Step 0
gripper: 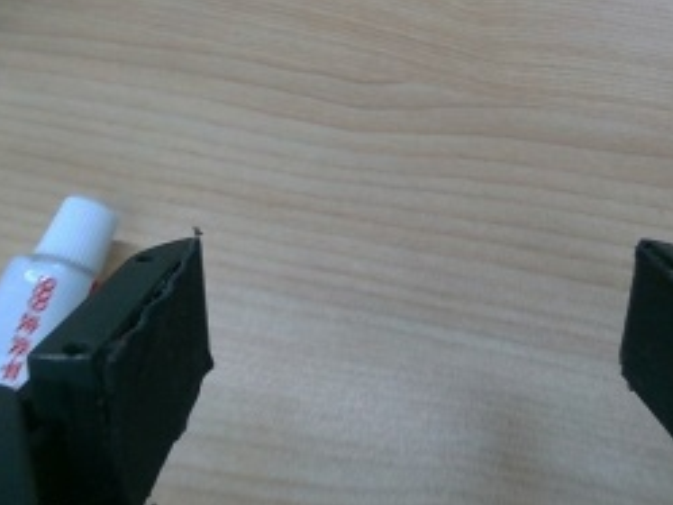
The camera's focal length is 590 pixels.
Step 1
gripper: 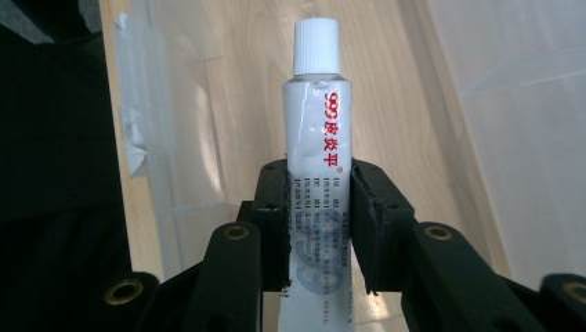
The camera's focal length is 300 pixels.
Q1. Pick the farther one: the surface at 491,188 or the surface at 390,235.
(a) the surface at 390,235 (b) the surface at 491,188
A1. (b)

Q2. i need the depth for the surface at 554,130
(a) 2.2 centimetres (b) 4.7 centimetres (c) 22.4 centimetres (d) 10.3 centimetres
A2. (c)

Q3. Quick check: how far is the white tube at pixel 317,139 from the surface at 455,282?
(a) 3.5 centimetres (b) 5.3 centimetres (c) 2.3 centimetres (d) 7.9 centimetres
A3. (b)

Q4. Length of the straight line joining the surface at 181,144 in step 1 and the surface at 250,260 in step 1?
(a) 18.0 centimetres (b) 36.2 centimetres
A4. (a)

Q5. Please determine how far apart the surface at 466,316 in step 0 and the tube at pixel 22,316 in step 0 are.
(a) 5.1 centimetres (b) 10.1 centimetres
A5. (b)

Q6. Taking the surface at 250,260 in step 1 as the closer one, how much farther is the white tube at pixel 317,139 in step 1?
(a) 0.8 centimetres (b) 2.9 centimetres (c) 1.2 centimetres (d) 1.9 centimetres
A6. (b)

